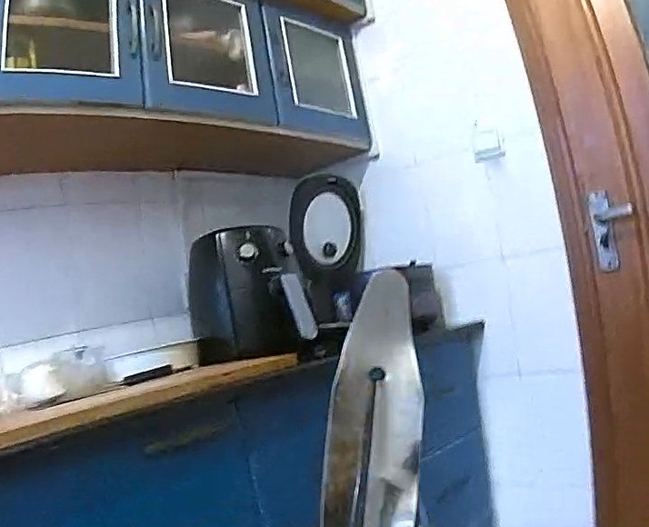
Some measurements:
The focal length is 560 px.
Q1. What distance separates the shiny steel utensil at (374, 444) from the camera? Use cm. Roughly is fine.
A1. 12 cm

Q2. distance camera the point at (205, 12)
Use cm. Roughly is fine.
A2. 121 cm

Q3. What is the true 3D distance from the point at (37, 147) to the shiny steel utensil at (374, 444)? Use cm. Roughly is fine.
A3. 112 cm

Q4. Which of these two is further from the camera: the point at (142, 122), the point at (463, 89)?
A4. The point at (463, 89)

Q5. Is it the point at (22, 209) or the point at (8, 508) that's farther from the camera?
A5. The point at (22, 209)

Q6. What's the range from the camera to the point at (240, 350)? Use cm. Roughly is fine.
A6. 109 cm

